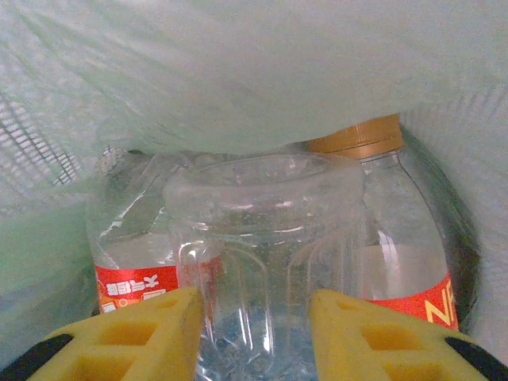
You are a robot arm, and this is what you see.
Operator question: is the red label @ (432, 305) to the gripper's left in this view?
No
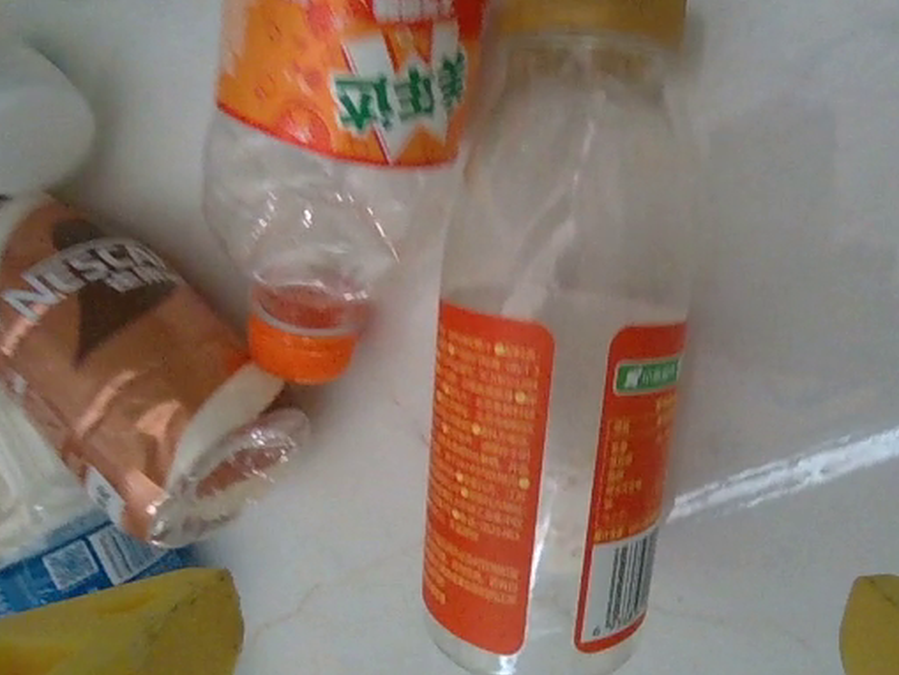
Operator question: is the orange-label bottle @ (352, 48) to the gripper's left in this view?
Yes
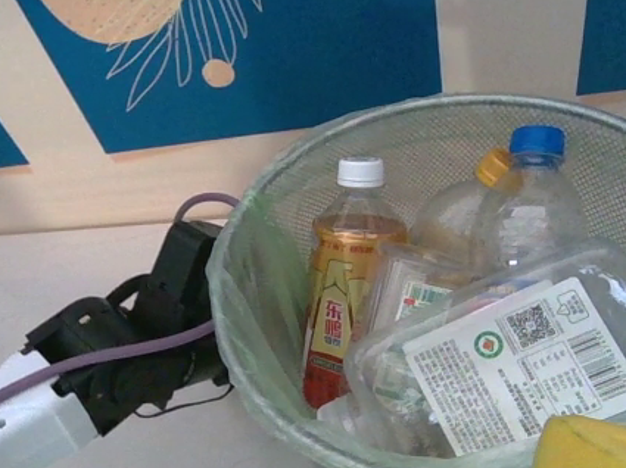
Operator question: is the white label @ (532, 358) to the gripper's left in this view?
No
